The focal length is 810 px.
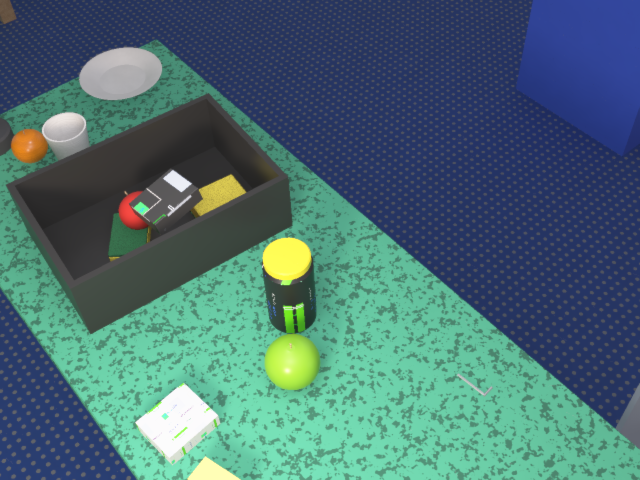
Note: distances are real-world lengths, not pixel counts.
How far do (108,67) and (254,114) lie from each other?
107.5cm

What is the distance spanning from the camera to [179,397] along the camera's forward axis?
3.827ft

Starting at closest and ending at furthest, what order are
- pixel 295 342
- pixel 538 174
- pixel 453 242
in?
pixel 295 342, pixel 453 242, pixel 538 174

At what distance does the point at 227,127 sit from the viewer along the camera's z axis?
4.654 feet

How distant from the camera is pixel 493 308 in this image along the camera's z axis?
7.235 ft

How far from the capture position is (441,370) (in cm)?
121.2

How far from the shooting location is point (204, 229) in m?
1.273

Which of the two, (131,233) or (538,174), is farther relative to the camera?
(538,174)

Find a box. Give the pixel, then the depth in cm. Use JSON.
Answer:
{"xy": [166, 201], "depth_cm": 128.4}

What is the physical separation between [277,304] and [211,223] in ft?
0.579

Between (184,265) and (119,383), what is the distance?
21.0 centimetres

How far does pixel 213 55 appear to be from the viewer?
116.36 inches

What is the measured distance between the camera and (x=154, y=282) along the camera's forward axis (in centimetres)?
128.4

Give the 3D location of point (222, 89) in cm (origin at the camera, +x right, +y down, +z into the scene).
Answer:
(-33.9, -52.4, 283.1)

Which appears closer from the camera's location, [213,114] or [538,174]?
[213,114]

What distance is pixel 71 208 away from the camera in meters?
1.422

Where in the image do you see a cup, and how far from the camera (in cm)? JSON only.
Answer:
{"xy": [65, 131], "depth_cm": 149.5}

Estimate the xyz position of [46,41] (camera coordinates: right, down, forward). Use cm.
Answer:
(-102.3, -74.2, 304.2)

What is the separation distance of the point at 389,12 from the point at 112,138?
1942mm
